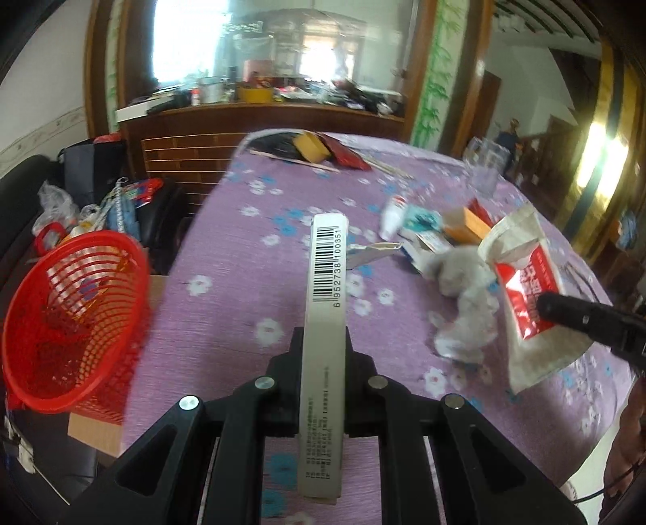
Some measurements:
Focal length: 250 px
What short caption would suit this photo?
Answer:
Gripper holding a box over a cluttered table
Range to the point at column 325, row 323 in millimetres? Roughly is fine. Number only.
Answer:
87
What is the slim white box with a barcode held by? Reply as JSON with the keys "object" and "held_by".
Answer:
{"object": "slim white box with a barcode", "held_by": "black gripper"}
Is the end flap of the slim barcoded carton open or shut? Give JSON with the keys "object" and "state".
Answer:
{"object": "end flap of the slim barcoded carton", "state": "open"}
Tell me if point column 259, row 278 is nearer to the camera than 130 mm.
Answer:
no
